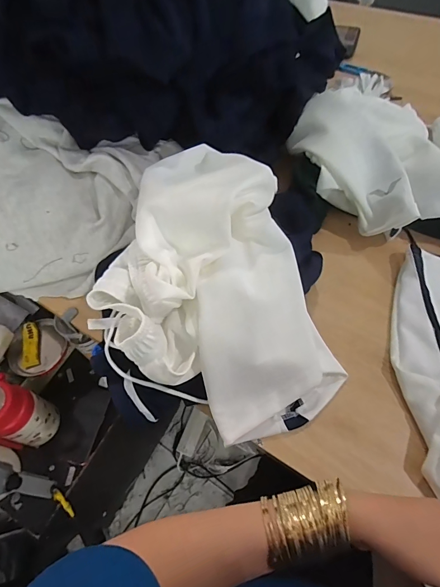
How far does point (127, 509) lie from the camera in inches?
42.20

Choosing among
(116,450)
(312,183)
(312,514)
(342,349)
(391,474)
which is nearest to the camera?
(312,514)

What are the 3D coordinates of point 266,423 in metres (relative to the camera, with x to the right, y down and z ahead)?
(0.058, 0.163, 0.428)

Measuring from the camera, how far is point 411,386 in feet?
1.436

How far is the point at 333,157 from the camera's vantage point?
0.543m

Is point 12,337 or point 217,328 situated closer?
point 217,328

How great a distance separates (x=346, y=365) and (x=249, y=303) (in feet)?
0.583

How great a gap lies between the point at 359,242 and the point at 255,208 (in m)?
0.237

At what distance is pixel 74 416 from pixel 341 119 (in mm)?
853

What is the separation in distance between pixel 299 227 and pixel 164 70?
291mm

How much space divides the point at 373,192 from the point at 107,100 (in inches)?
17.25

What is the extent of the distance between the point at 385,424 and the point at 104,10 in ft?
2.066

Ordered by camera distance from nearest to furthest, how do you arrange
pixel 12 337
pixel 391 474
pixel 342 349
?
pixel 391 474 → pixel 342 349 → pixel 12 337

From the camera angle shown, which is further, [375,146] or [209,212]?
[375,146]

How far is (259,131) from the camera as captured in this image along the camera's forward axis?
0.583 meters

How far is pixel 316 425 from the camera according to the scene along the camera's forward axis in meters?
0.433

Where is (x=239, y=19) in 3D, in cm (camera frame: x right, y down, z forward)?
(3.0, -41.8, 53.2)

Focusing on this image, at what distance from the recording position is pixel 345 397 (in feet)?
1.474

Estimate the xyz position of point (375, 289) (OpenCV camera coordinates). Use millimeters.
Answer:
(239, -5, 531)

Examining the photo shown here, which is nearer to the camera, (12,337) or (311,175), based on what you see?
(311,175)

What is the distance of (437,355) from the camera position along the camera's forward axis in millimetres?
462

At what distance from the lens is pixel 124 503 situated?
1.079m

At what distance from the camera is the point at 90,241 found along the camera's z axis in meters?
0.539
